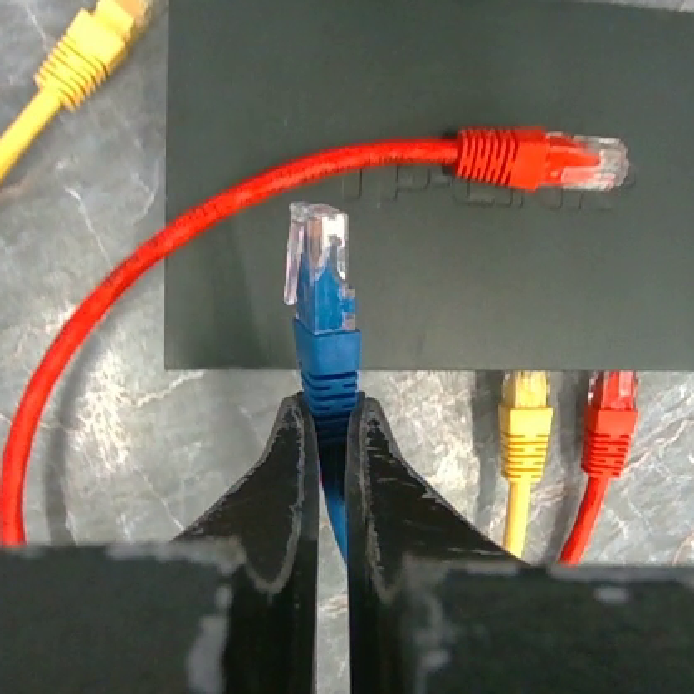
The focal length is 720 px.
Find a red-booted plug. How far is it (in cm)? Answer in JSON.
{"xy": [528, 160], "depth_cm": 17.9}
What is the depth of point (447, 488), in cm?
22.1
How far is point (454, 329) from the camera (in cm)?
19.1
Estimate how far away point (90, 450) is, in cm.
20.2
